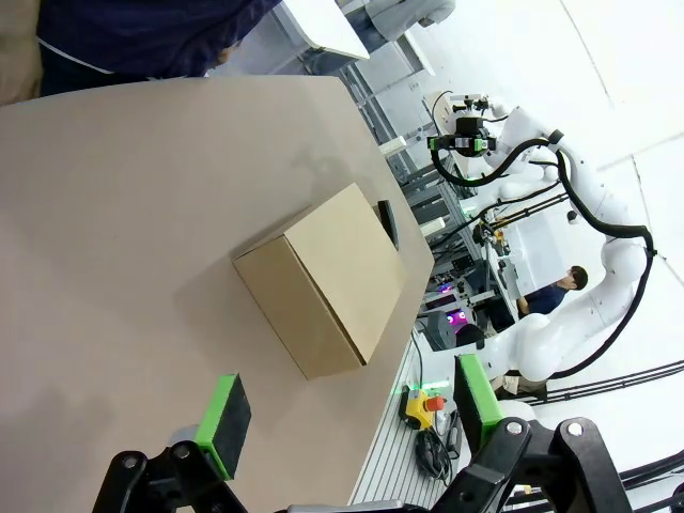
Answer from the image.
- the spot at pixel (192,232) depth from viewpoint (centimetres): 41
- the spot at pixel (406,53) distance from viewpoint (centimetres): 299
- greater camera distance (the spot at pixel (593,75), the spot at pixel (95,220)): spot at pixel (593,75)
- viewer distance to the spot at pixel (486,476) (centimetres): 8
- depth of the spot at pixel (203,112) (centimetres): 48
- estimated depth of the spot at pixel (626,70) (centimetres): 273
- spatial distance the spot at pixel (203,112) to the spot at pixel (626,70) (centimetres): 410
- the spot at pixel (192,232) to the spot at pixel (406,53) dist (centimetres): 322
